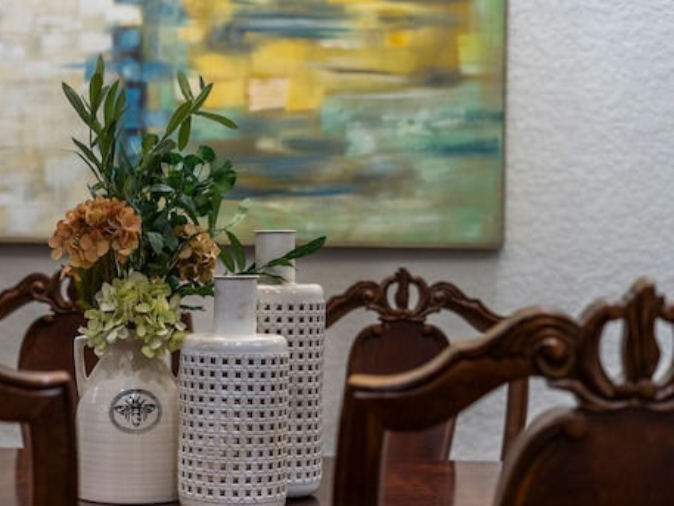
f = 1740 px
Q1. What is the direct line distance between the dining chair at pixel (36, 338) and the perforated ceramic bottle at pixel (306, 354) (meters)?
A1. 1.04 meters

Q2. Give the depth of the white ceramic pitcher relative to the camera. [meters]
A2. 2.84 meters

Q3. nearer the camera? the carved chair crest at pixel (400, 301) or the perforated ceramic bottle at pixel (306, 354)
A3. The perforated ceramic bottle

Q4. Which sits in front relative to the camera, the spot at (334, 47) or the floral arrangement?
A4. The floral arrangement

Q5. 2.2 meters — is the dining chair at pixel (36, 338) closer than that to the camera?
A5. No

Q6. is the spot at (289, 31) more distant from the lens than the spot at (83, 238)
A6. Yes

Q7. In this picture, how far from the camera is the green foliage at pixel (154, 170) (meters)?
A7. 2.87 meters

